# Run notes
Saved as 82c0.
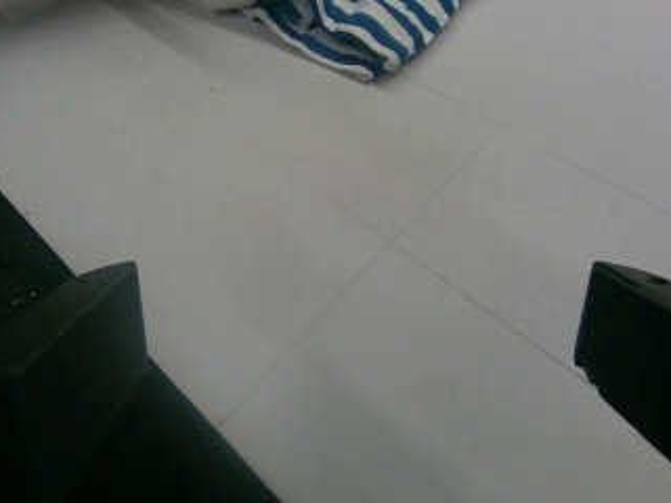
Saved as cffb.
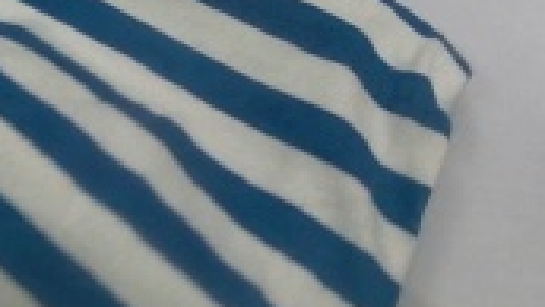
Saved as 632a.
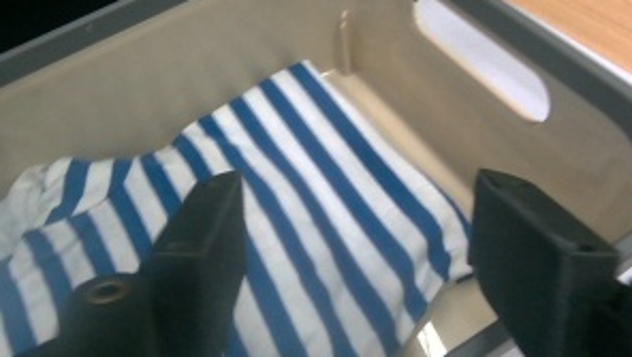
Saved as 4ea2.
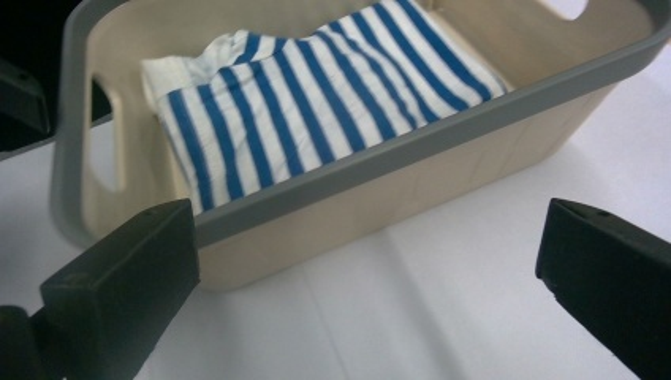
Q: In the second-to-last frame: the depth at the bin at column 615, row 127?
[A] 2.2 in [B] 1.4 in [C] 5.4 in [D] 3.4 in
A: [C] 5.4 in
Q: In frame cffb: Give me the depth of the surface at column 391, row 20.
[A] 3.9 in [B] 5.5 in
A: [B] 5.5 in
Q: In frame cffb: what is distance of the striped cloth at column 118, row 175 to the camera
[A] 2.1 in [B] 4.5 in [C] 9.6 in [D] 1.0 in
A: [B] 4.5 in
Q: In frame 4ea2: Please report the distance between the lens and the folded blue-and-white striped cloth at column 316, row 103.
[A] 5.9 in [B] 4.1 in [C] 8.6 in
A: [C] 8.6 in
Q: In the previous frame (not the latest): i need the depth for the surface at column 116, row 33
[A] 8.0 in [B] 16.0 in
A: [A] 8.0 in
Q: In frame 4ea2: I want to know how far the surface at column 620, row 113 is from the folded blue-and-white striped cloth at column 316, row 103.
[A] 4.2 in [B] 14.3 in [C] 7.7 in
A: [C] 7.7 in
